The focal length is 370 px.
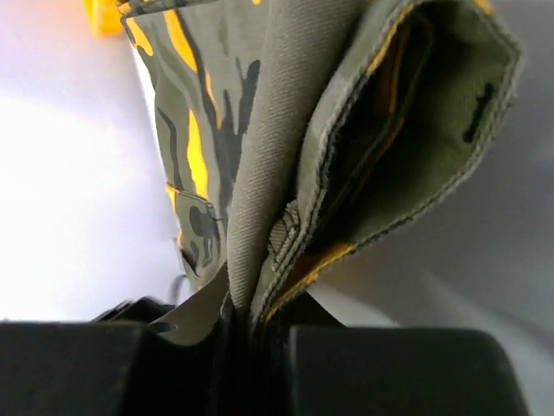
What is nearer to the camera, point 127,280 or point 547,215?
point 547,215

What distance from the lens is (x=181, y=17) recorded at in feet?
0.819

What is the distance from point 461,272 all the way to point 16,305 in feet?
3.222

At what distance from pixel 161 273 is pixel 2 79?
0.544 m

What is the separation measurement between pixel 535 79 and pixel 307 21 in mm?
66

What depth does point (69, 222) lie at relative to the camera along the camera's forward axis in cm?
83.6

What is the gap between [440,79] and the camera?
87 mm

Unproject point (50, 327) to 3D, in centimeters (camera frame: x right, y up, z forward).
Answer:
(-2.1, -1.1, 3.3)

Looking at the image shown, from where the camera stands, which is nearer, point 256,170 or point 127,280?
point 256,170

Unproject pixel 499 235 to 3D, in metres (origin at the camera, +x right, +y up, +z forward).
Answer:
(0.072, -0.009, 0.118)

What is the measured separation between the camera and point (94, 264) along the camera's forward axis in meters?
0.881

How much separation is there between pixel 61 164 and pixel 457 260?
870 mm

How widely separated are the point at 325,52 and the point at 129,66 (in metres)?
0.856

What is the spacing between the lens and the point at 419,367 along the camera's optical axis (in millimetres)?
31

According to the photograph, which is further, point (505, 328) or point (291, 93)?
point (505, 328)

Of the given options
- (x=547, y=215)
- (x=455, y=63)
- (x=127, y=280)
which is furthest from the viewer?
(x=127, y=280)

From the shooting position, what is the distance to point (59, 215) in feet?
2.698

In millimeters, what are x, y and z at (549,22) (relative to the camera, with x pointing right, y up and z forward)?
(69, 47, 93)

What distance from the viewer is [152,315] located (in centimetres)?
24.8

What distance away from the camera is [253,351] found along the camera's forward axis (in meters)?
0.092

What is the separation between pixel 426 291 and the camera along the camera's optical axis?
14.1cm

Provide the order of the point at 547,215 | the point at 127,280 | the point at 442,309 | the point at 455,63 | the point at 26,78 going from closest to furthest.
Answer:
1. the point at 455,63
2. the point at 547,215
3. the point at 442,309
4. the point at 26,78
5. the point at 127,280

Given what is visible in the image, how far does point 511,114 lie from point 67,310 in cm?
100.3
